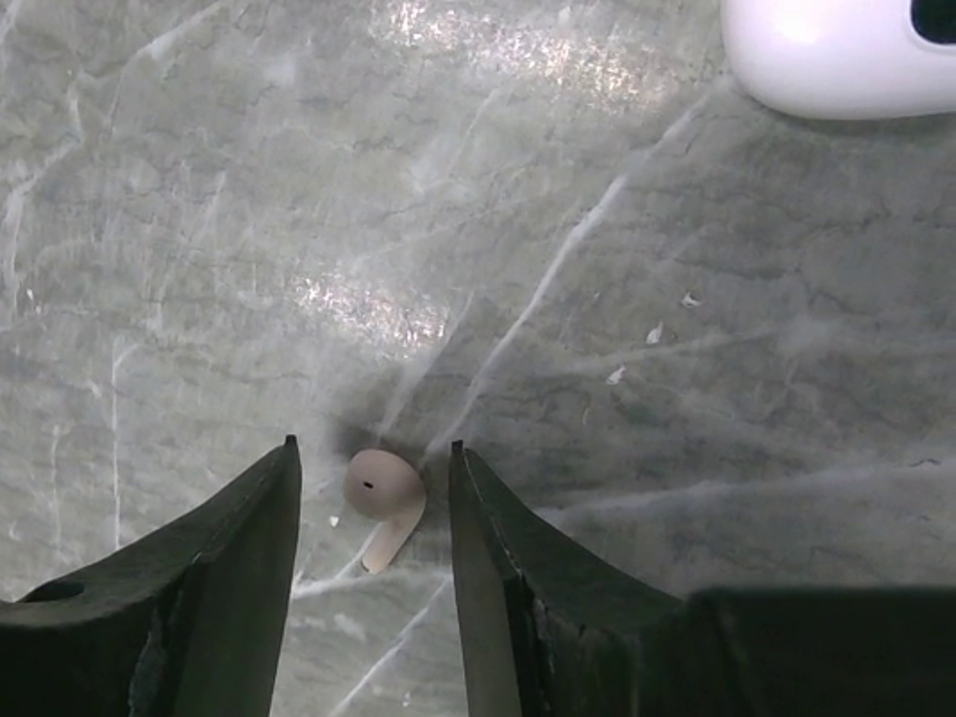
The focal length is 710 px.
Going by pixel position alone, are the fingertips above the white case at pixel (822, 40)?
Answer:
no
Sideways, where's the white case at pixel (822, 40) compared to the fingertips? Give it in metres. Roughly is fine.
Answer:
right: 0.06
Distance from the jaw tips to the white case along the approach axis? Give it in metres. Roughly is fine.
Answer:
0.01
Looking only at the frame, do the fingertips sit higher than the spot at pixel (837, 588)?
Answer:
yes
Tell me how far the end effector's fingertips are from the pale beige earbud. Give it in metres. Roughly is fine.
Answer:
0.01
